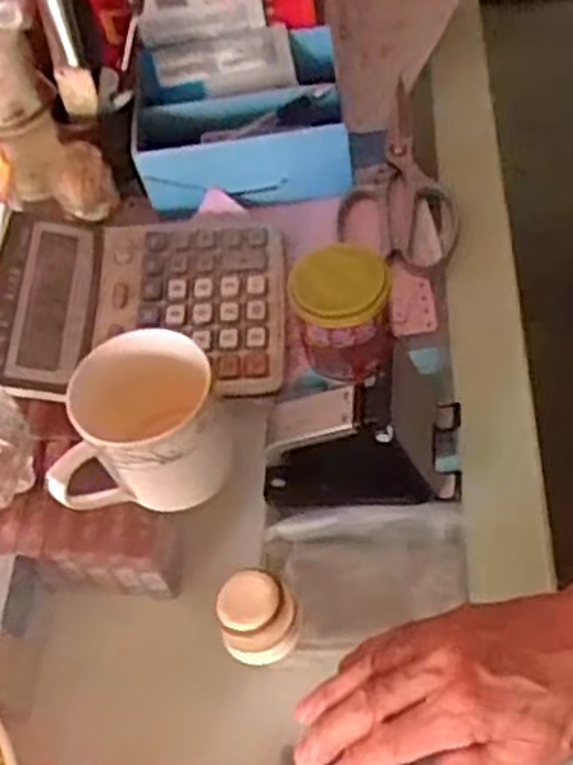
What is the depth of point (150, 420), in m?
0.489
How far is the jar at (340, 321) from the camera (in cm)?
56.4
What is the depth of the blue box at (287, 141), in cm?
69.0
